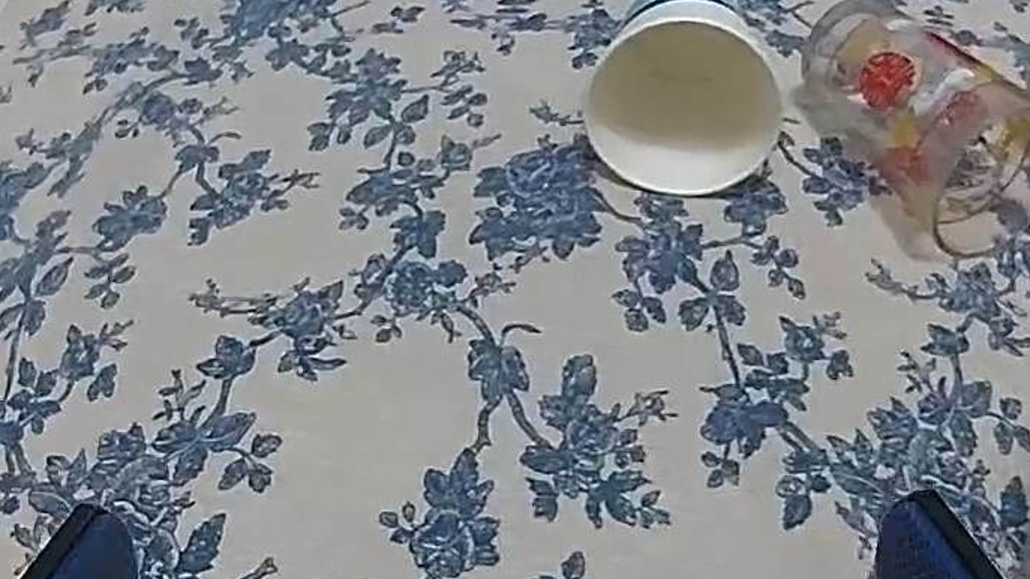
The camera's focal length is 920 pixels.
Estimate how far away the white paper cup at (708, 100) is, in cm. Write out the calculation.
Actual size ≈ 6.9 cm
Opposite edges: (607, 49), (777, 135)
Apparent size = √((777 − 607)² + (135 − 49)²) = 191 px
Distance from the camera = focal length × actual size / apparent size = 920 × 6.9 / 191 = 33.2 cm
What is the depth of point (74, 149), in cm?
36.5
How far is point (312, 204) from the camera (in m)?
0.338
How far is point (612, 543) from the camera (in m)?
0.235
